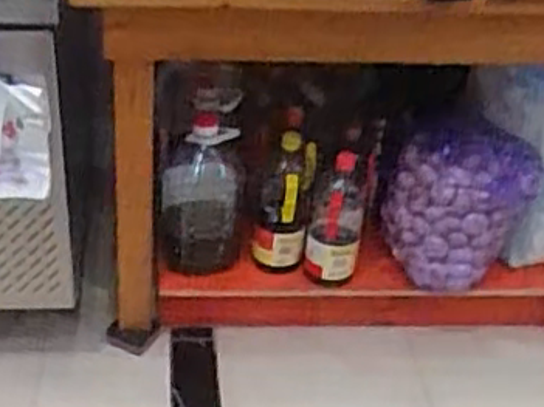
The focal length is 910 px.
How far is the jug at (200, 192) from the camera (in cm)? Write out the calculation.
Edge pixels: (205, 111), (197, 276)
Real span: about 34.5 cm
Span in the image = sqrt((205 - 197)^2 + (276 - 111)^2) = 165 px
Depth = focal length * real span / span in the image = 910 * 34.5 / 165 = 190.3 cm
